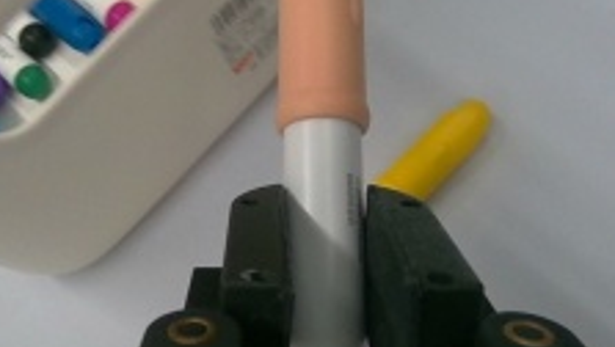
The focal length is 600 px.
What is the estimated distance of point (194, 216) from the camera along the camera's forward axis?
0.231 meters

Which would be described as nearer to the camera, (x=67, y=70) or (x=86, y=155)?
(x=86, y=155)

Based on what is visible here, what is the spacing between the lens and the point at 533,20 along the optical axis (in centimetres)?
23.3

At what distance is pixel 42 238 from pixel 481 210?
0.148 metres

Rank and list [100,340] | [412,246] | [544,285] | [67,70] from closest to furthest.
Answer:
[412,246]
[544,285]
[100,340]
[67,70]

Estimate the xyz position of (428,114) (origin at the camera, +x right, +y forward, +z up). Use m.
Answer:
(0.044, 0.227, 0.022)

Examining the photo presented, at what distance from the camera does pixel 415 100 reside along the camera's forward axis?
0.230 m

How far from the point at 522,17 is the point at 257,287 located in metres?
0.197

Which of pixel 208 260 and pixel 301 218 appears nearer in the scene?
pixel 301 218

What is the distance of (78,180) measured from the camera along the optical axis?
0.184 m

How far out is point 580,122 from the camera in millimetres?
213

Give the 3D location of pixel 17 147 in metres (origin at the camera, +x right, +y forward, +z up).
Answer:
(-0.078, 0.156, 0.007)

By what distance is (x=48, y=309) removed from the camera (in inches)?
9.00

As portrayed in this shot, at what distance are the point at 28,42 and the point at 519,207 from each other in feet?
0.707

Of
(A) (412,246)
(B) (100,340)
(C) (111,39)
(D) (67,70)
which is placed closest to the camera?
(A) (412,246)

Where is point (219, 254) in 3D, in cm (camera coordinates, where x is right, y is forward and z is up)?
(-3.3, 22.2, -3.0)

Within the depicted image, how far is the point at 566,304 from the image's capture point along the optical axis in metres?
0.192

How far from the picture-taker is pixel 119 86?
0.171 meters

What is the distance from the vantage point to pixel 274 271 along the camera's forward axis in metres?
0.077

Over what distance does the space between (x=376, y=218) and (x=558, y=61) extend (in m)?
0.160

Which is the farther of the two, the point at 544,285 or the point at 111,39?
the point at 544,285

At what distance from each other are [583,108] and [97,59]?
0.531ft
